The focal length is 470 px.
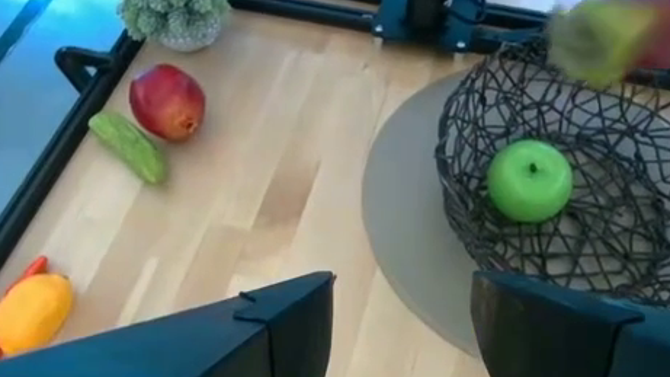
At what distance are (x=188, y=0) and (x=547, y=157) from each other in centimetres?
42.2

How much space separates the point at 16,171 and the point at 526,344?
1.92 metres

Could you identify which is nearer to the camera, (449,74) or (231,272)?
(231,272)

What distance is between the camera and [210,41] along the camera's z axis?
63.3 centimetres

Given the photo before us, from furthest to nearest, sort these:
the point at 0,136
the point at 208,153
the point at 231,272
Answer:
1. the point at 0,136
2. the point at 208,153
3. the point at 231,272

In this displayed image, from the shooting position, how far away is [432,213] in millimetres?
511

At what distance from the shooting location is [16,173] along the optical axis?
5.382 ft

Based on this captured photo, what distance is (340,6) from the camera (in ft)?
2.18

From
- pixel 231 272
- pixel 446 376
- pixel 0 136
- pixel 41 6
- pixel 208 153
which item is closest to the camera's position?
pixel 446 376

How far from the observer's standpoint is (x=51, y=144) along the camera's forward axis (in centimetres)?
56.0

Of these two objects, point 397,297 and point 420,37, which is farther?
point 420,37

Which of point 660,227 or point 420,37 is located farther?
point 420,37

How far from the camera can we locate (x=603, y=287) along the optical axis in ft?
1.49

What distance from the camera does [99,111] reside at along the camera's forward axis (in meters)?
0.60

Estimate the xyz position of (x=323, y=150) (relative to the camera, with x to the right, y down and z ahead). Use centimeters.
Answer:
(-1.3, -4.4, 56.1)

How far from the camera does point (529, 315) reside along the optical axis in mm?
80

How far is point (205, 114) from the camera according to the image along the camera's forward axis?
59.6cm

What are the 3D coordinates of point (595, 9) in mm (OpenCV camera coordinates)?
(111, -76, 199)

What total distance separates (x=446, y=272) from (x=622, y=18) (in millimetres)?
322

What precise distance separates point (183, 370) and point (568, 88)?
0.63 meters

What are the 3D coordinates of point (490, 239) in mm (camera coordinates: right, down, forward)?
(162, 53, 480)

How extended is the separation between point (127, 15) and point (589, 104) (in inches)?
21.80

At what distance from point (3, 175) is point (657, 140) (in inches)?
73.27
